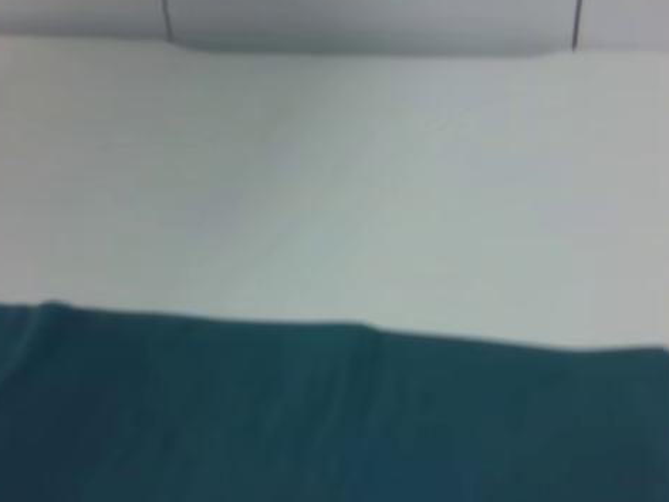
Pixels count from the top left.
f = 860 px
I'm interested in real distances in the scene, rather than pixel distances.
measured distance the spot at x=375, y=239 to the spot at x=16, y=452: 0.257 meters
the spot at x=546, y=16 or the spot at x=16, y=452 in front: The spot at x=16, y=452
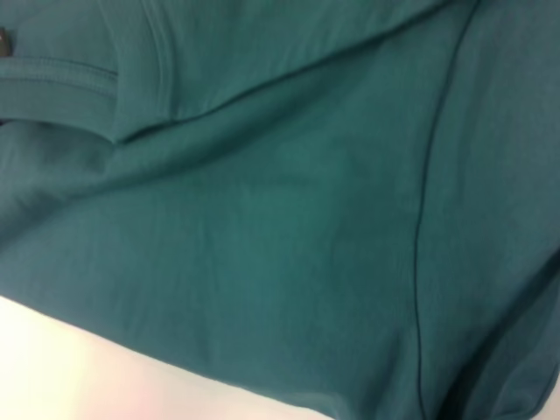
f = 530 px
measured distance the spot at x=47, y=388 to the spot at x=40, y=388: 0.006 meters
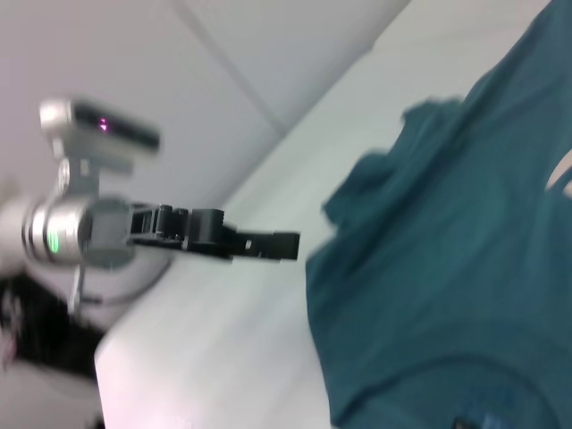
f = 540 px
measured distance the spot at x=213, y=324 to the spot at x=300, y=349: 0.165 meters
